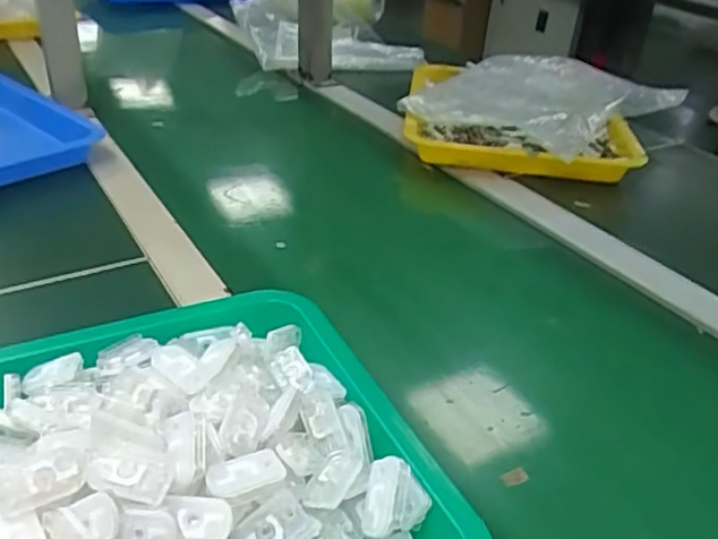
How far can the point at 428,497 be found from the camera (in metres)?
0.344

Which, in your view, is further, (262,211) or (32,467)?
(262,211)

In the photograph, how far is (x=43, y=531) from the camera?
28.9 cm

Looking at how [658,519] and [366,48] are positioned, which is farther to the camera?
[366,48]

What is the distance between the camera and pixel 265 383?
0.418 meters

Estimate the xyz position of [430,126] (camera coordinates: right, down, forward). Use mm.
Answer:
(86, -171, 839)

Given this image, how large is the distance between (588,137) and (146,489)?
0.603 metres

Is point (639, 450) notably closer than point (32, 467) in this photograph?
No

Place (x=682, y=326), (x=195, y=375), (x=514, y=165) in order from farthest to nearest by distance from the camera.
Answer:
(x=514, y=165), (x=682, y=326), (x=195, y=375)

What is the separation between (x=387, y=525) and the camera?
340 mm

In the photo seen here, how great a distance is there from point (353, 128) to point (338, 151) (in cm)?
9.0

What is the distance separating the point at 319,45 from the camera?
3.190 ft

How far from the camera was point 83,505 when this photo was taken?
299 mm

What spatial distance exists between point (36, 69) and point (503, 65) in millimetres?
701

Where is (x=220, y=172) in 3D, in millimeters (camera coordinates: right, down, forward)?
(-212, -148, 1073)

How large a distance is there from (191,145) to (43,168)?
0.324 m

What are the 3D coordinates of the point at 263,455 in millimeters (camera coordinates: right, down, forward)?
(-48, 93, 352)

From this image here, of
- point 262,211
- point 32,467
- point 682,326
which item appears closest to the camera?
point 32,467

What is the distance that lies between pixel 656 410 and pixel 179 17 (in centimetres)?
127.8

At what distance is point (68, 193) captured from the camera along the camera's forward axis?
2.248 feet

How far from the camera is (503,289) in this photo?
22.66 inches

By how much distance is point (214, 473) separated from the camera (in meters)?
0.338

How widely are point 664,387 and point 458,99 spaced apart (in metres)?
0.425
